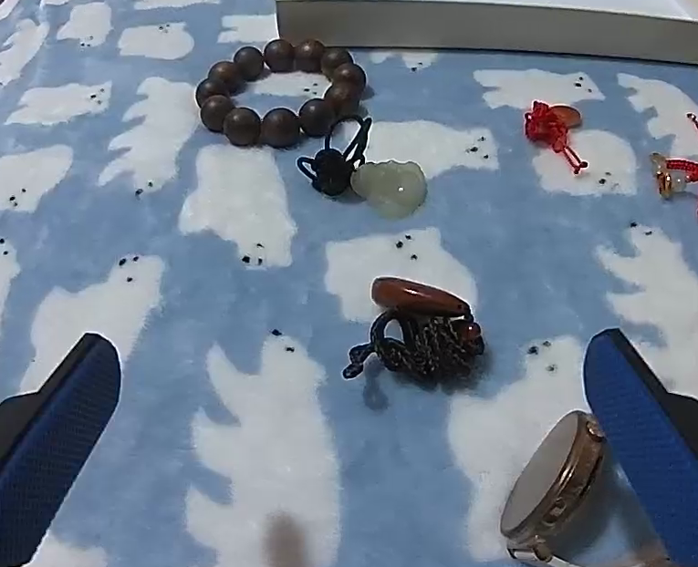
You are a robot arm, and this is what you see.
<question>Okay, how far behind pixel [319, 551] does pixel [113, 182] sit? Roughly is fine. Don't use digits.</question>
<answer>Four inches</answer>
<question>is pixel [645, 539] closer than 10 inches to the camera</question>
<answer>Yep</answer>
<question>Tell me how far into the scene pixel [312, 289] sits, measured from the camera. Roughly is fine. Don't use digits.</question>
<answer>Nine inches</answer>
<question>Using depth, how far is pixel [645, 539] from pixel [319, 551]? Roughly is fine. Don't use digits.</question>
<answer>Four inches</answer>
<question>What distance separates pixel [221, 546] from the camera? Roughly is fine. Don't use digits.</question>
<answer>Six inches</answer>
